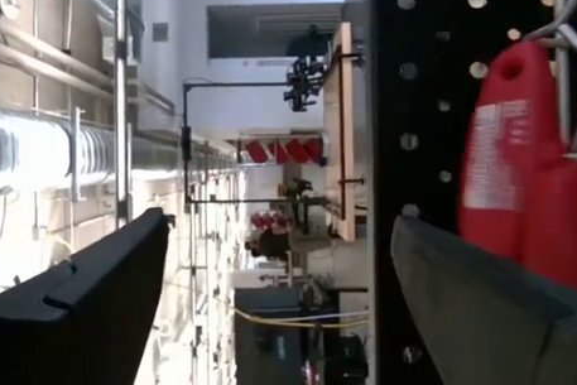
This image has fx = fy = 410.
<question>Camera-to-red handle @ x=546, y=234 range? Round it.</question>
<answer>4 inches</answer>
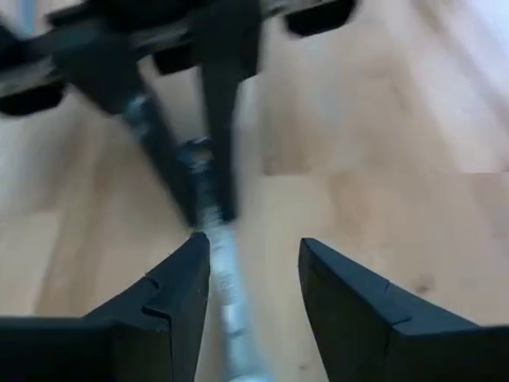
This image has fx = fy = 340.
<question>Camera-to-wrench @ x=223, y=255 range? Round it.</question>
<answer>5 inches</answer>
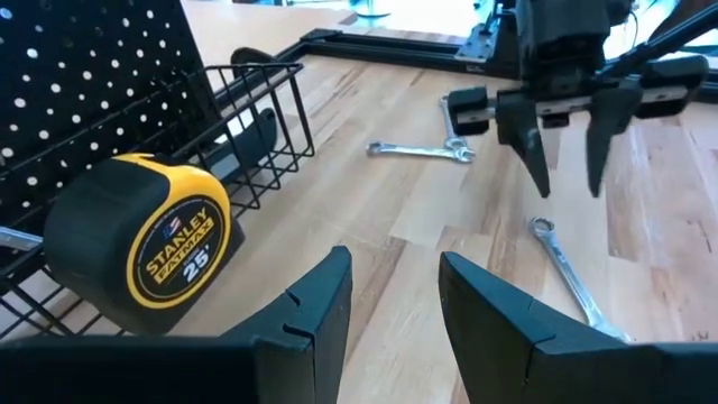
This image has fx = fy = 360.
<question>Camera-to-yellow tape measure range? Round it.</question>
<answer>7 inches</answer>
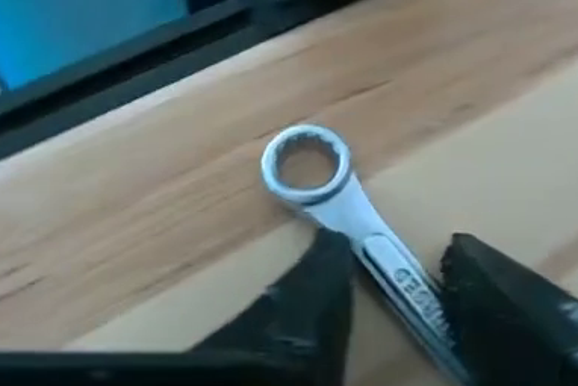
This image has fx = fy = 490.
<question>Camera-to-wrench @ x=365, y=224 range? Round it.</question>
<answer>4 inches</answer>
